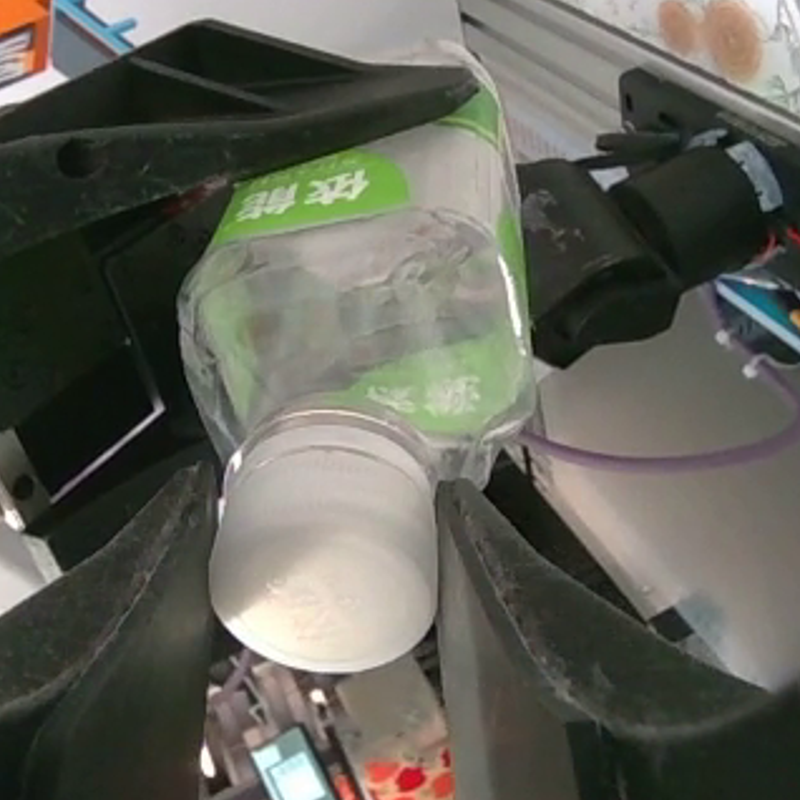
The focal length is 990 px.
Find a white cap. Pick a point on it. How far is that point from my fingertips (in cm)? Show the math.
Where the fingertips would meet: pixel (327, 488), depth ≈ 14.9 cm
White cap: pixel (325, 567), depth ≈ 13.2 cm
Ahead = object depth − fingertip depth = 13.2 − 14.9 = -1.7 cm
Right of the fingertips ≈ 0.0 cm
Down from the fingertips ≈ 0.8 cm
Distance = √(ahead² + right² + down²) = √((-1.7)² + 0.0² + 0.8²) = 1.9 cm
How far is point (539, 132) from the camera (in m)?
0.688
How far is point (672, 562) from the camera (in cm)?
81.6
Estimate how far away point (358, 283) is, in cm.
17.4
